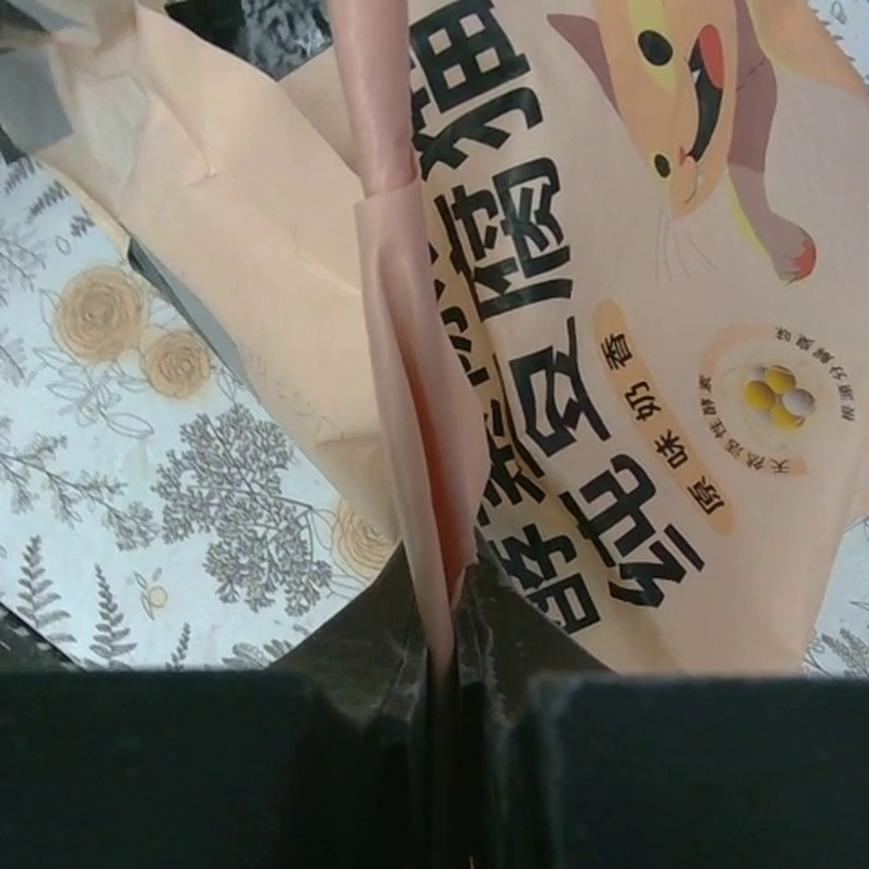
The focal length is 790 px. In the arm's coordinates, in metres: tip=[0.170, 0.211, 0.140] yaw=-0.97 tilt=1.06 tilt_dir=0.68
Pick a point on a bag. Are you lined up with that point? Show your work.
Bag: at (740, 328)
Where the gripper would land if lowered vertically: (446, 541)
Offset right in the picture ~ 0.064 m
Offset up in the picture ~ 0.049 m
Picture right, in the arm's axes = (cos(yaw), sin(yaw)) = (cos(-0.97), sin(-0.97)) = (0.565, -0.825)
Picture up, in the arm's axes = (-sin(yaw), cos(yaw)) = (0.825, 0.565)
Move = offset right * picture right + offset up * picture up = 0.064 * (0.565, -0.825) + 0.049 * (0.825, 0.565) = (0.077, -0.025) m
New position = tip + move = (0.170, 0.211) + (0.077, -0.025) = (0.247, 0.186) m
Distance to move = sqrt(0.077**2 + (-0.025)**2) = 0.081 m
Lined up (within 0.02 m)? 0.081 >= 0.02, so no
